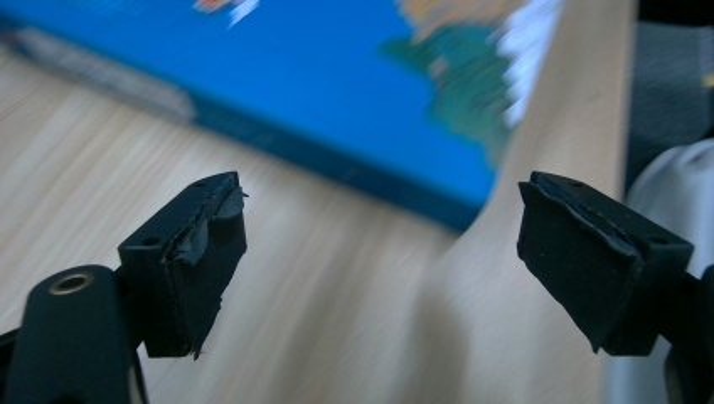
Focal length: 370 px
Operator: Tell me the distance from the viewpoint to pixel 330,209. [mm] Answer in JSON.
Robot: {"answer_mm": 145}
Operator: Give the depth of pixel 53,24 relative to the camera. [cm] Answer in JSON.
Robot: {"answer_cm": 14.9}
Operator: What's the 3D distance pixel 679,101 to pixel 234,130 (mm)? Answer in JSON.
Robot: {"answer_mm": 1421}
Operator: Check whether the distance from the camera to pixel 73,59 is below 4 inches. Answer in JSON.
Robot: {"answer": false}
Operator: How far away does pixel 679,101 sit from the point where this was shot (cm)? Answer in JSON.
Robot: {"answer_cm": 109.1}
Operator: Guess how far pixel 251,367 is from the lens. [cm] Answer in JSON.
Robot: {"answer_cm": 11.7}
